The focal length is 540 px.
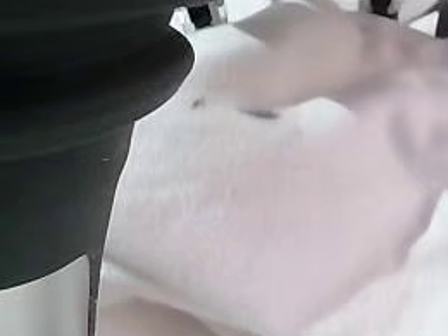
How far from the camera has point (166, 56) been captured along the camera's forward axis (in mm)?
70

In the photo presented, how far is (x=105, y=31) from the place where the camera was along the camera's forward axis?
0.063 meters

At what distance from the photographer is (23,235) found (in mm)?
71

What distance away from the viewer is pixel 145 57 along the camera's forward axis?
6.8 centimetres

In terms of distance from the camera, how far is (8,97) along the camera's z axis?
0.197 ft

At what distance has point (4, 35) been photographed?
57 millimetres

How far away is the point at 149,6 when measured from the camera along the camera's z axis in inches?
2.44

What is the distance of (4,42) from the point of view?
0.058m

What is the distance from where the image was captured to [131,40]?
0.067 metres
